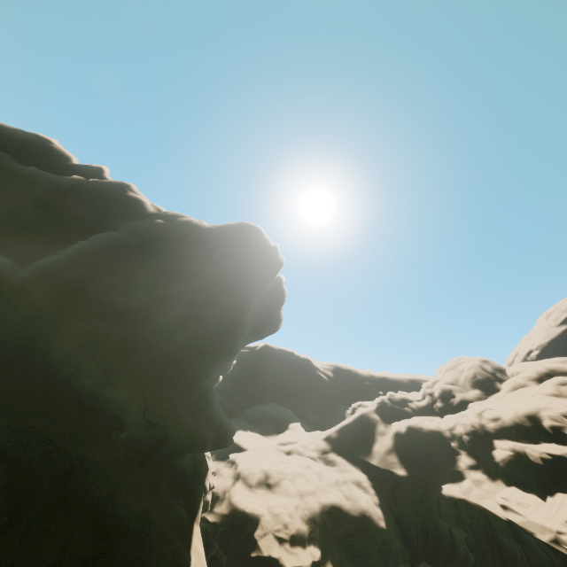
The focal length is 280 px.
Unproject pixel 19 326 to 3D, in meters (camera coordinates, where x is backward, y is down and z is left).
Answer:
(-13.09, 1.98, 12.17)

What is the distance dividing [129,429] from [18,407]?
425cm

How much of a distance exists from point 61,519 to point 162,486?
398 centimetres

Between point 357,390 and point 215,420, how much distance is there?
51.5m

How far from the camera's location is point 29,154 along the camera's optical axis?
1072 inches

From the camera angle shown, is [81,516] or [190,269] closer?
[81,516]

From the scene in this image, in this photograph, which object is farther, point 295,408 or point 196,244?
point 295,408

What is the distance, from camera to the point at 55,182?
2373 centimetres

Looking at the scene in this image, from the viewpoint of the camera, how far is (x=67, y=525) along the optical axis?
373 inches

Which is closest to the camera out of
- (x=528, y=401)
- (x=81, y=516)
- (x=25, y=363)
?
(x=81, y=516)

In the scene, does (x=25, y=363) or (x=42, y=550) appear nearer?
(x=42, y=550)

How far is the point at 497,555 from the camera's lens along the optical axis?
765 inches

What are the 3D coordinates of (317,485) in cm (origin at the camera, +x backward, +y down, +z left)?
(-2592, 1851, -312)

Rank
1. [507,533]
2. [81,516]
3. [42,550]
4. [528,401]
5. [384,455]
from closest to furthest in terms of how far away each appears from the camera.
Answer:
[42,550]
[81,516]
[507,533]
[528,401]
[384,455]

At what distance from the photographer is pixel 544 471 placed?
1894 cm

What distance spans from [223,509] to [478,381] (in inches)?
1208

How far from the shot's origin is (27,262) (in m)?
16.9

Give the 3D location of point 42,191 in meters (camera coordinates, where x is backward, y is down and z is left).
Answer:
(-21.67, -7.01, 18.45)

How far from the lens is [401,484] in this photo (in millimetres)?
27562

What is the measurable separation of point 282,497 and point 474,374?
87.7 feet

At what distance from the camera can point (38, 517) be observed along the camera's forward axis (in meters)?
9.27

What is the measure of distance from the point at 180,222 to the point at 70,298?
411 inches

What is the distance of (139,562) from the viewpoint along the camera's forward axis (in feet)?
32.3
